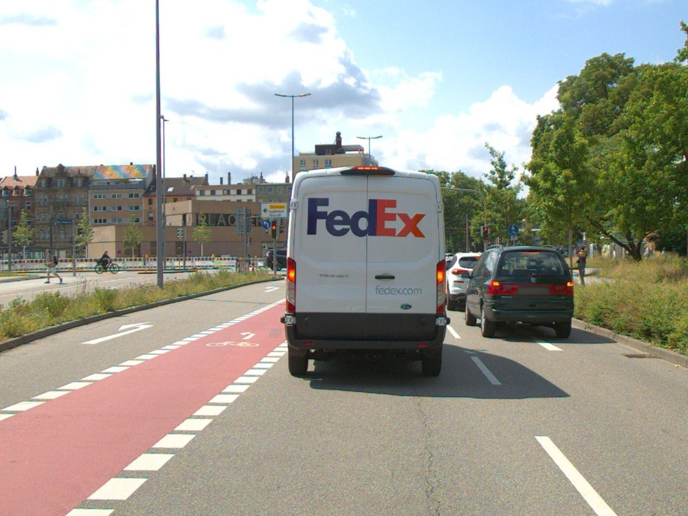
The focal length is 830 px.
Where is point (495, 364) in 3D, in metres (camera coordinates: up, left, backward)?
(-1.48, -2.19, -12.00)

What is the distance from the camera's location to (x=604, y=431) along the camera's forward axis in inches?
290

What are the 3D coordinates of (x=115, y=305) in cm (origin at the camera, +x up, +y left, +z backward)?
(-114, 582, -2170)

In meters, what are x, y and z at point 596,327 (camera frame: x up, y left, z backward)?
(-1.42, -5.38, -17.47)

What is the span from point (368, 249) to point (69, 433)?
4008 millimetres

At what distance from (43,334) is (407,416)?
9412mm

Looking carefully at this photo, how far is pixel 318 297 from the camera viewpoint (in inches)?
387

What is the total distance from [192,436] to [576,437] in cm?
328

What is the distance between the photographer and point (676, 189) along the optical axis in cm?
3697

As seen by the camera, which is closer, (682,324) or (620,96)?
(682,324)

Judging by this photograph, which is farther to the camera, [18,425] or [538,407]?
[538,407]

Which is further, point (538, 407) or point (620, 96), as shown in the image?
point (620, 96)

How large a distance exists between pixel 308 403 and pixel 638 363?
5758mm

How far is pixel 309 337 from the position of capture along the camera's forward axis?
9.87 m

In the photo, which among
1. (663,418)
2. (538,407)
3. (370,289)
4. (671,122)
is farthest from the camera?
(671,122)

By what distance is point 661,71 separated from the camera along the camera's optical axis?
1292 inches

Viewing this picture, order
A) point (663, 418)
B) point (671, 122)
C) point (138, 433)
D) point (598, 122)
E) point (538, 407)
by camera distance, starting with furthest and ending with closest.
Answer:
point (598, 122)
point (671, 122)
point (538, 407)
point (663, 418)
point (138, 433)

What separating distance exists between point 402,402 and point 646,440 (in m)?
2.70

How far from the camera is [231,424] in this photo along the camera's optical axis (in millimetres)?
7700

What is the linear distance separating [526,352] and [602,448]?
22.6 feet

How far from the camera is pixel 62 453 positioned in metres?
6.55

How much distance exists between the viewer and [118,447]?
6.76 metres

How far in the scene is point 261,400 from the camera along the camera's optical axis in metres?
8.99
